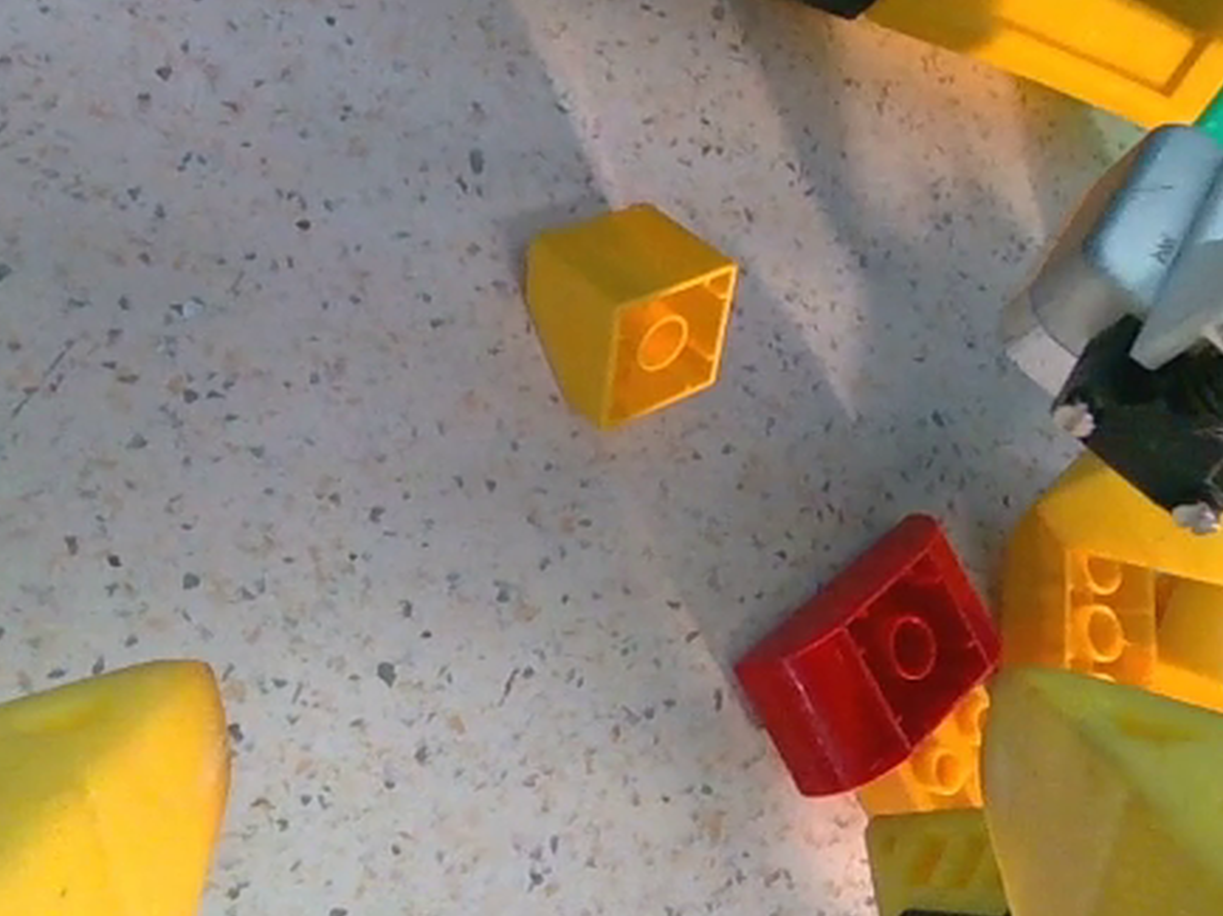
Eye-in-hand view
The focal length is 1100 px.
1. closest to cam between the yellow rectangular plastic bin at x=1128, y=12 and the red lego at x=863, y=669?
I'd say the red lego.
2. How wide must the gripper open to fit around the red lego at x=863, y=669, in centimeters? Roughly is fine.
Maybe 4 centimeters.
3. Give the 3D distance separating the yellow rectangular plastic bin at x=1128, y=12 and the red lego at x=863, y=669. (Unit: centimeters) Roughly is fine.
Roughly 19 centimeters in a straight line.
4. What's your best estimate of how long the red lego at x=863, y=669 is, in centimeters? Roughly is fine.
I make the red lego at x=863, y=669 about 6 centimeters.
